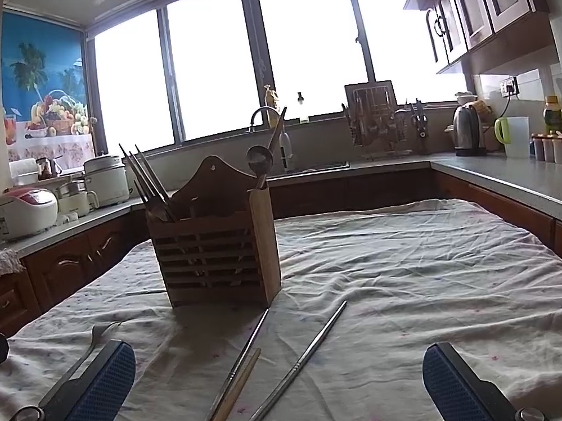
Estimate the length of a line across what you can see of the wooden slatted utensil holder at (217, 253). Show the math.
Physical size ≈ 18.7 cm
Edge pixels: (202, 162), (221, 302)
Size in pixels = √((221 − 202)² + (302 − 162)²) = 141 px
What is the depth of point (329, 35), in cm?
190.7
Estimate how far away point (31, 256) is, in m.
1.014
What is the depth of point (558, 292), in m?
0.273
